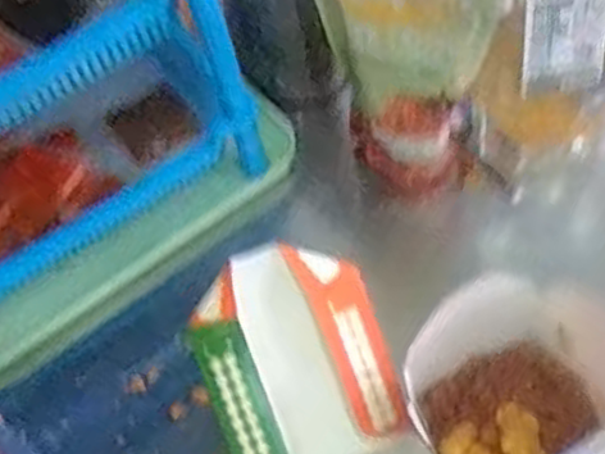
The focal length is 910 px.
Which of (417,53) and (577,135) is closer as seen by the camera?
(417,53)

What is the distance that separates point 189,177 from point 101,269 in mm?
91

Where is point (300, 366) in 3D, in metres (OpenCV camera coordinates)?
(-0.001, 0.083, 0.539)

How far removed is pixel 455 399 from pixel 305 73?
29.2 cm

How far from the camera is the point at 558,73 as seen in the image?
25.03 inches

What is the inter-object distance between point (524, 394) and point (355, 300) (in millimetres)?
124

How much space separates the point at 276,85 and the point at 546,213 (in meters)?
0.256

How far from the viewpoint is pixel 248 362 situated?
538mm

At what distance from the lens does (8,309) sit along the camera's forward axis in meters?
0.649

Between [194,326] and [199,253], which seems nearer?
[194,326]

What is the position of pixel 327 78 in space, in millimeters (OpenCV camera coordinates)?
(22, -119, 753)

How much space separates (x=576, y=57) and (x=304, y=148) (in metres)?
0.248

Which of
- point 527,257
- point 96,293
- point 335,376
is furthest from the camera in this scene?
point 527,257

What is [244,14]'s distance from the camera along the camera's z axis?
2.258ft

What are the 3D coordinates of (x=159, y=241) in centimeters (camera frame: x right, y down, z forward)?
(-10.3, 1.2, 68.4)

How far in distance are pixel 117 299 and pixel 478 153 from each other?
29.4 centimetres

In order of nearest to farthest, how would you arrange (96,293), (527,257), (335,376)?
(335,376)
(96,293)
(527,257)

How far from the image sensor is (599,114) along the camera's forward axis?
681mm

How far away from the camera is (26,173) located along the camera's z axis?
681 millimetres

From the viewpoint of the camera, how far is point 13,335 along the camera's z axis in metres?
0.651

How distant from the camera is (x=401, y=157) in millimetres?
676

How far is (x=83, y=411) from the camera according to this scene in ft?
2.124

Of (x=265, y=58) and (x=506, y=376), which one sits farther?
(x=265, y=58)
